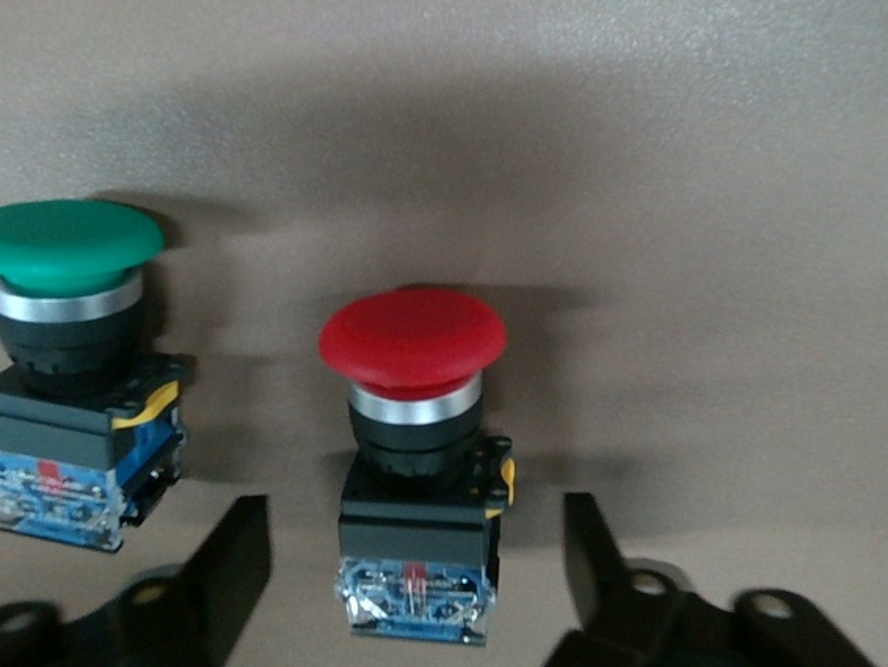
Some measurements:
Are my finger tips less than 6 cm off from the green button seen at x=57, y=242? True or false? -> False.
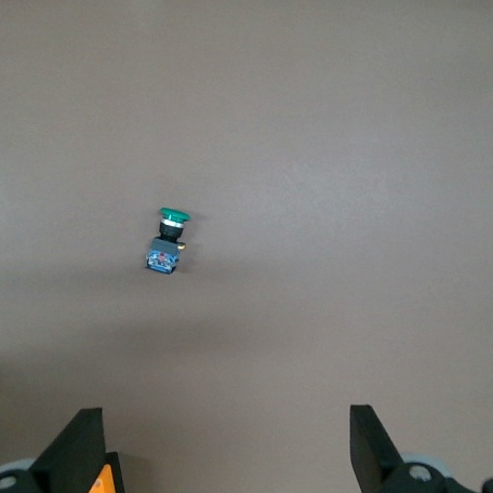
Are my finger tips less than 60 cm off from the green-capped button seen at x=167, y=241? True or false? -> True.
